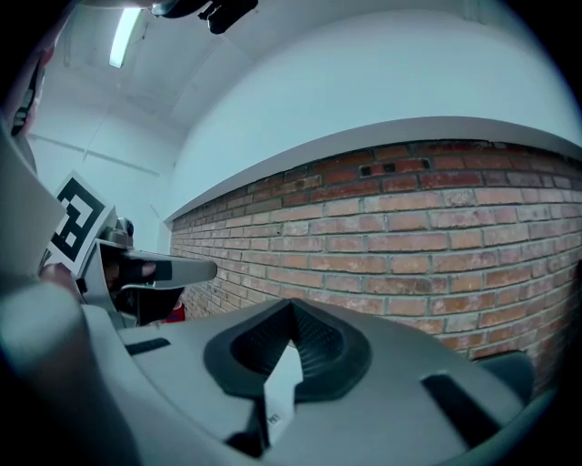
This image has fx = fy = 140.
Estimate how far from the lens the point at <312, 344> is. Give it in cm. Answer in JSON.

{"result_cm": 7.7}

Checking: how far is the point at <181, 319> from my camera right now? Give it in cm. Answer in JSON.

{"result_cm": 98.7}

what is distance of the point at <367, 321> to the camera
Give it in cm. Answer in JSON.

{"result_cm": 6.7}

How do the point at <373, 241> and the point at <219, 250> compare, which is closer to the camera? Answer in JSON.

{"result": "point at <373, 241>"}

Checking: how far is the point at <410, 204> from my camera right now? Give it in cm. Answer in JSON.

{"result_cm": 30.5}

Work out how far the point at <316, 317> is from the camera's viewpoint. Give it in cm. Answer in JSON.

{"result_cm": 7.7}

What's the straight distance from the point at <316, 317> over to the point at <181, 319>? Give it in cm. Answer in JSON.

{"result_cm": 163.0}

